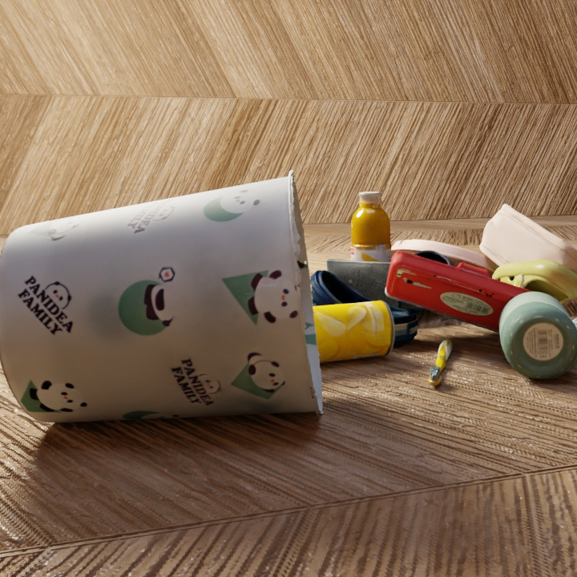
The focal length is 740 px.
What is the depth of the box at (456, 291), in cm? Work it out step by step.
Opposite edges: (393, 252), (521, 294)
Actual span ≈ 17.4 cm
Span in pixels = √((521 - 393)² + (294 - 252)²) = 135 px
Distance = focal length · actual span / span in pixels = 740 · 17.4 / 135 = 95.4 cm
